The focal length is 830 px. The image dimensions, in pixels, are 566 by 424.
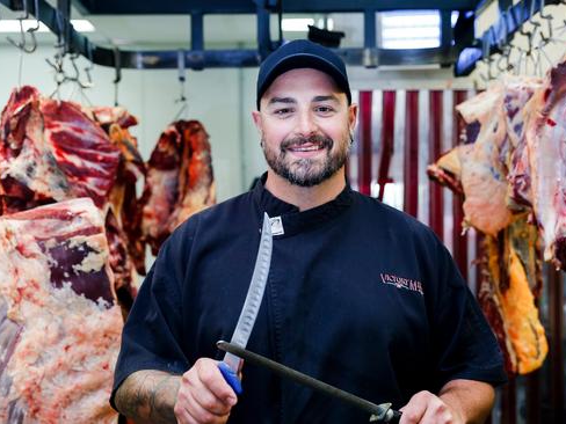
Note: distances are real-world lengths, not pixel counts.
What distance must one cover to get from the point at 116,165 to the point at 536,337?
1.78 m

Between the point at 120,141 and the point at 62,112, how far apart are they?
41 cm

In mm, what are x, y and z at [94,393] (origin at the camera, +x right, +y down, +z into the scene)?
(-521, 502, 2305)

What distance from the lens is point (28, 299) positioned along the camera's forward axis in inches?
91.8

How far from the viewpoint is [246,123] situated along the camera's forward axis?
4.74m

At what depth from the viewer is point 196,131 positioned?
3976 millimetres

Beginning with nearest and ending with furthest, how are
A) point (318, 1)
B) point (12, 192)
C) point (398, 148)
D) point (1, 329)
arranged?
point (1, 329)
point (12, 192)
point (318, 1)
point (398, 148)

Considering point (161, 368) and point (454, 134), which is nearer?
point (161, 368)

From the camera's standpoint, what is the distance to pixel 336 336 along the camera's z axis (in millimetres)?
1937

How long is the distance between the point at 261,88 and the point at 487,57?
160 centimetres

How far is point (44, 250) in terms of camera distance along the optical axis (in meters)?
2.41

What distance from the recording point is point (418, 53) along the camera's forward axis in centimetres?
365

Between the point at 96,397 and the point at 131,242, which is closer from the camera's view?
the point at 96,397

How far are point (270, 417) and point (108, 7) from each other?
87.1 inches

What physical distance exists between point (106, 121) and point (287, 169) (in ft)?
5.32

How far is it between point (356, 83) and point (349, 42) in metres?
0.24

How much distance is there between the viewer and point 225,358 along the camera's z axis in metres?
1.59

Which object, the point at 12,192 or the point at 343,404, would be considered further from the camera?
the point at 12,192

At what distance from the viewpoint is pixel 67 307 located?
236 cm

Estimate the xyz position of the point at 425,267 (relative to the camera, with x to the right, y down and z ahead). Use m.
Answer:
(0.37, 0.14, 2.12)

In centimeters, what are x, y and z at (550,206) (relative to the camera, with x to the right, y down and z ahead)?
(72, -1, 221)

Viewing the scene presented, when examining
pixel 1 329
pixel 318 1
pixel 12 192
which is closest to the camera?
pixel 1 329

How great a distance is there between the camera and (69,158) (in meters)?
3.07
